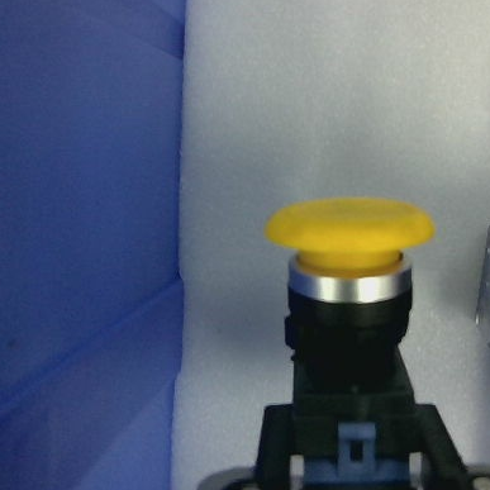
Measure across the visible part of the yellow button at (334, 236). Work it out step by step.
Physical span ≈ 4.0 cm
Opposite edges: (267, 236), (431, 236)
Apparent span = 431 − 267 = 164 px
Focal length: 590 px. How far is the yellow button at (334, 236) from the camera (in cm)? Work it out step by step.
Distance from the camera = focal length × physical span ÷ apparent span = 590 × 4.0 ÷ 164 = 14.4 cm
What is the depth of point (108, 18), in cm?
13.7
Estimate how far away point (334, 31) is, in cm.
18.6
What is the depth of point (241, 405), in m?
0.204
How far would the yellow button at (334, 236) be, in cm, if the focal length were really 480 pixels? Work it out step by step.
Distance from the camera = focal length × physical span ÷ apparent span = 480 × 4.0 ÷ 164 = 11.7 cm
